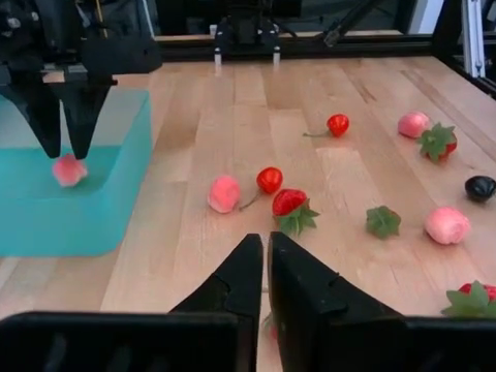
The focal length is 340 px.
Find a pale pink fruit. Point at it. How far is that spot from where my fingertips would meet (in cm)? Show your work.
Where the fingertips would meet: pixel (265, 247), depth ≈ 11.0 cm
Pale pink fruit: pixel (445, 223), depth ≈ 25.8 cm
Forward = object depth - fingertip depth = 25.8 - 11.0 = 14.8 cm
Right of the fingertips ≈ 15.4 cm
Down from the fingertips ≈ 0.8 cm
Straight-line distance = √(forward² + right² + down²) = √(14.8² + 15.4² + 0.8²) = 21.4 cm
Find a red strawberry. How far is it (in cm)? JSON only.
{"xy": [481, 301], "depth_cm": 20.0}
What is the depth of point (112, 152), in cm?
38.8
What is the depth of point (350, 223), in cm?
29.1
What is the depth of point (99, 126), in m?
0.381
